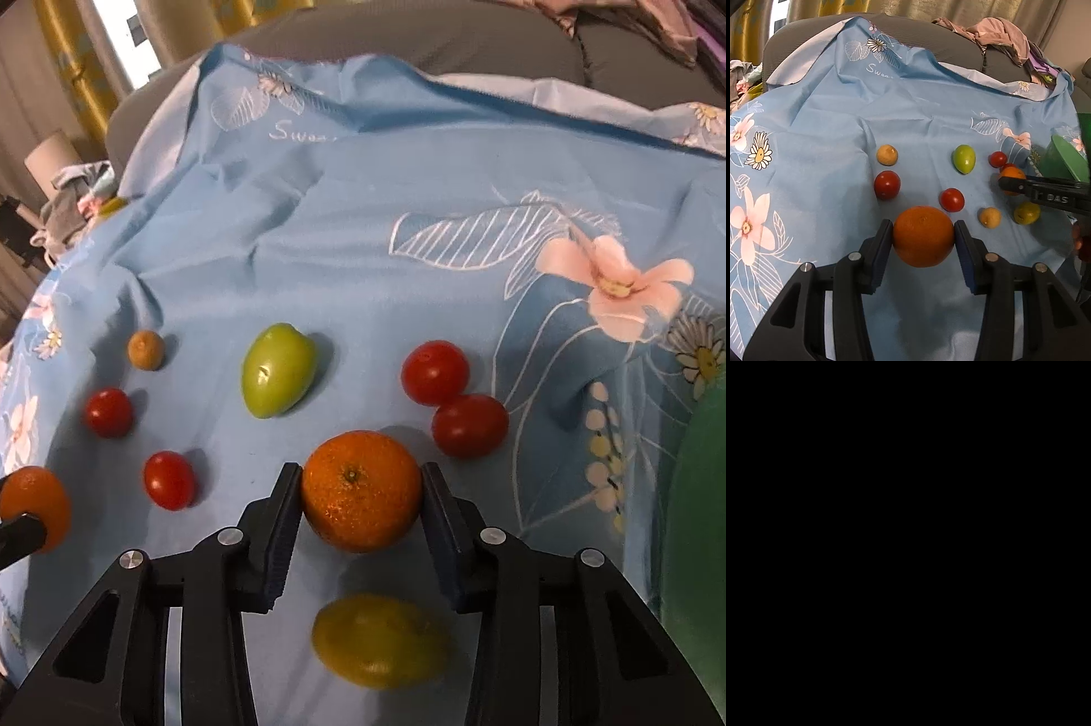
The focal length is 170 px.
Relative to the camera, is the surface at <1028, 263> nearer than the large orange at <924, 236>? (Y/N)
N

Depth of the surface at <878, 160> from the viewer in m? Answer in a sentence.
The camera sees the surface at <878, 160> at a depth of 0.212 metres.

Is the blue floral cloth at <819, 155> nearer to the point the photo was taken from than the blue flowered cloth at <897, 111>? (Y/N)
Y

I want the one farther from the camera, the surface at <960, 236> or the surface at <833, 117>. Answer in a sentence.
For the surface at <960, 236> versus the surface at <833, 117>, the deeper object is the surface at <833, 117>.

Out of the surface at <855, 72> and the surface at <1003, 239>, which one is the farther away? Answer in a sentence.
Comparing the surface at <855, 72> with the surface at <1003, 239>, the object at greater depth is the surface at <855, 72>.

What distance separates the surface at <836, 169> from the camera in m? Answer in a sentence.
The photo places the surface at <836, 169> at a depth of 0.177 metres.

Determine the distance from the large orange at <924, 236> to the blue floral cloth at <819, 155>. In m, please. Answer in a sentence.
The Euclidean distance from the large orange at <924, 236> to the blue floral cloth at <819, 155> measures 0.157 metres.

